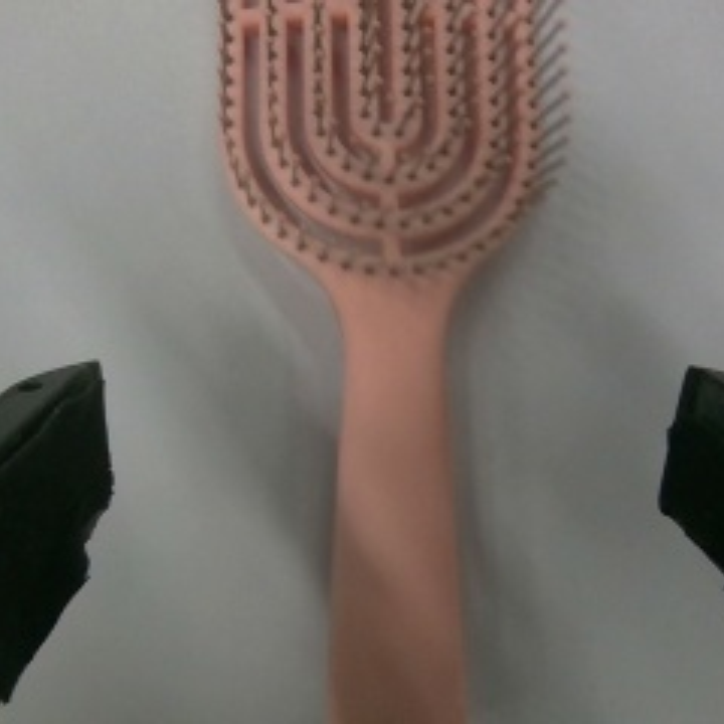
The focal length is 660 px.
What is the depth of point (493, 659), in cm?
15.1
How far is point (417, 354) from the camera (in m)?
0.130
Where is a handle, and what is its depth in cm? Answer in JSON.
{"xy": [396, 644], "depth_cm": 12.7}
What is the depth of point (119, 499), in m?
0.148
